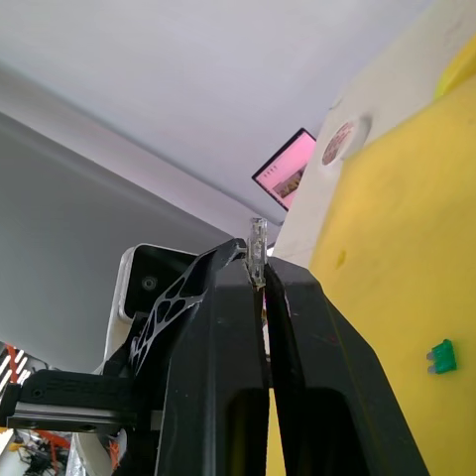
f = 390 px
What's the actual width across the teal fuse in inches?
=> 0.6 in
